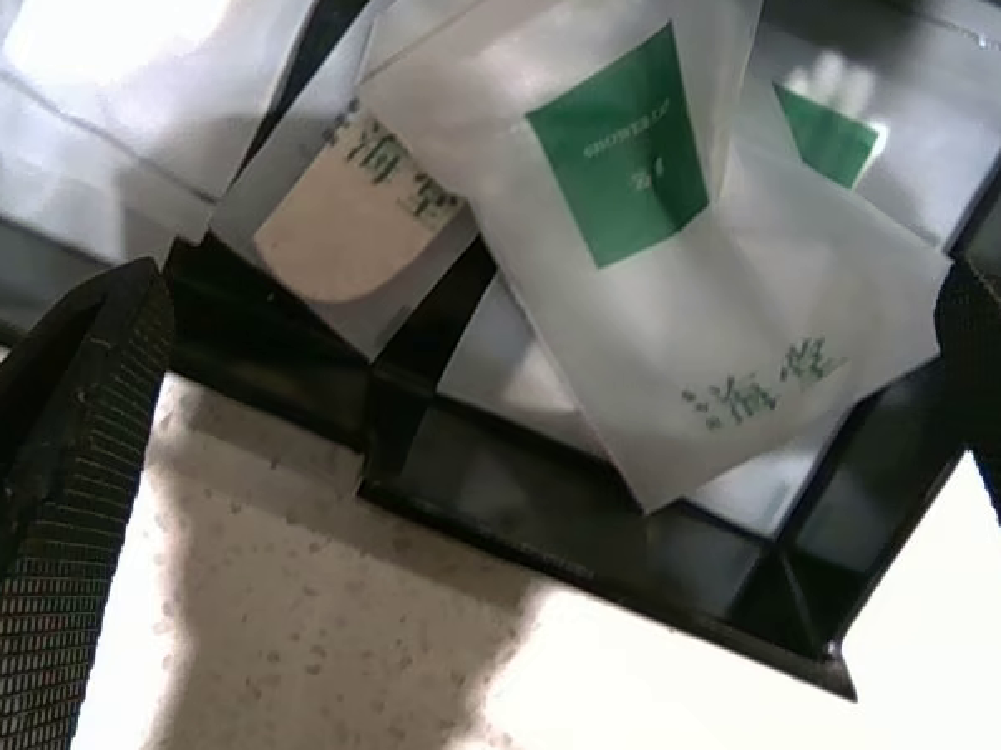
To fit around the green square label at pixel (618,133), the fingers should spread 2.2 cm.
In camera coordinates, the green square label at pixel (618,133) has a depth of 16.9 cm.
